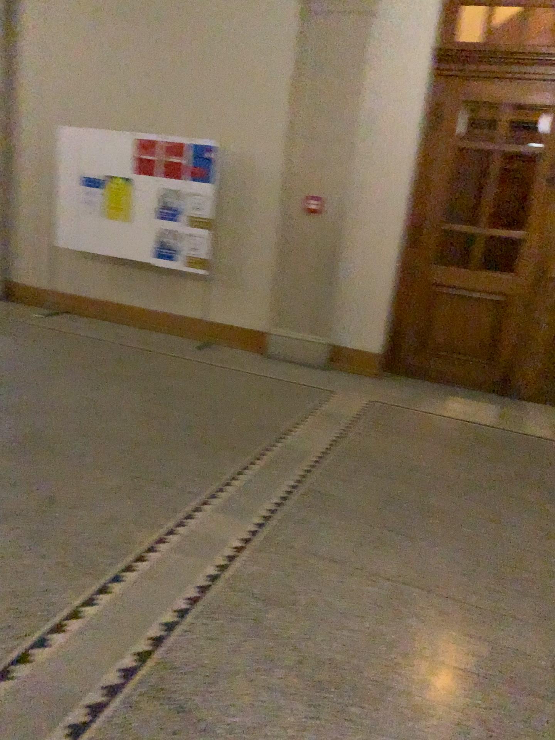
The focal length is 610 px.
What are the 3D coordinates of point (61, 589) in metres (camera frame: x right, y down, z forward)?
(-0.78, 0.83, 2.22)

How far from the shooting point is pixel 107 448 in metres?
3.47

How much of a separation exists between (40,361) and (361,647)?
3.67 m

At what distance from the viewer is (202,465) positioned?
11.2 ft

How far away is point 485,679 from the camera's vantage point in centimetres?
203

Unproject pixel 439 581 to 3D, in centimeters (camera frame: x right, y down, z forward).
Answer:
(68, 92, 257)

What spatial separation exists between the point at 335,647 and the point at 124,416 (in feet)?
7.61

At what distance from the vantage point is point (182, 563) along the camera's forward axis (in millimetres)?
2482

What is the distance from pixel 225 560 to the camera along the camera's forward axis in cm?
255

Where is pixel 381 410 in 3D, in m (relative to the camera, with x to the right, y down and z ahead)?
(0.81, 0.38, 4.73)

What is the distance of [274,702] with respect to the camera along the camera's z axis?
1827 millimetres

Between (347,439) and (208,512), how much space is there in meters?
1.39

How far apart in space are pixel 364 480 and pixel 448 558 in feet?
2.59

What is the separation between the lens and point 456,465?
3.87 metres

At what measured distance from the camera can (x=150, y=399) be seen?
437 centimetres

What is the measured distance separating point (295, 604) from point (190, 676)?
524 millimetres

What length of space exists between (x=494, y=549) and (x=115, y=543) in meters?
1.75

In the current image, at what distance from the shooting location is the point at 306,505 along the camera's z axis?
3.10 metres
